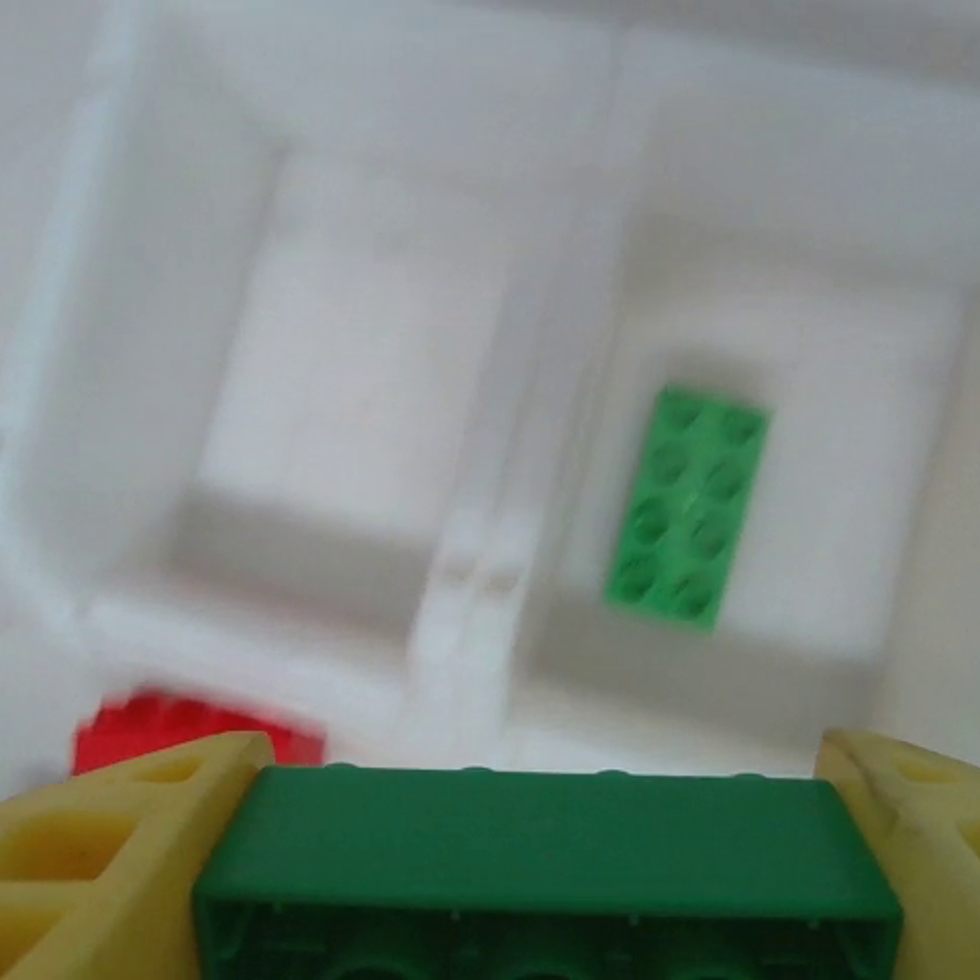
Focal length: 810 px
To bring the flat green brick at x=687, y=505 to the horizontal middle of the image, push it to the left.
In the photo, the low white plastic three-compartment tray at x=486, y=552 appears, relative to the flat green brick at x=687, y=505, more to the left.
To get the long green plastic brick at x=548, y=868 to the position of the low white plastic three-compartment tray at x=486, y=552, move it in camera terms 0.011 m to the left, 0.018 m up and 0.105 m forward.
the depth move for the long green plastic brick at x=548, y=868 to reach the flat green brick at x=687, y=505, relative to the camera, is farther
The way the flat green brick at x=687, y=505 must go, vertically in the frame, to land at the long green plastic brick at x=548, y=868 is down.
